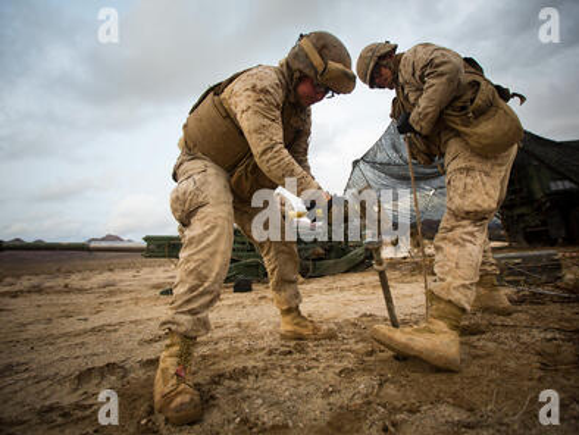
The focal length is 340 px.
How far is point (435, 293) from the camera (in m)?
1.37
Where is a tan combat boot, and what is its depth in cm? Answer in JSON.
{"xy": [177, 382], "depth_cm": 113.4}
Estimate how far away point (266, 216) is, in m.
1.84
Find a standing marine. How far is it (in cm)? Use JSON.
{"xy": [470, 182], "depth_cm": 144.1}
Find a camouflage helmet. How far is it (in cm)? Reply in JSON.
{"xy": [324, 60], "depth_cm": 153.3}
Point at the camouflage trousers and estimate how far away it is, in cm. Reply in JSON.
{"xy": [215, 246], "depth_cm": 127.4}
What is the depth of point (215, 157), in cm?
146.9
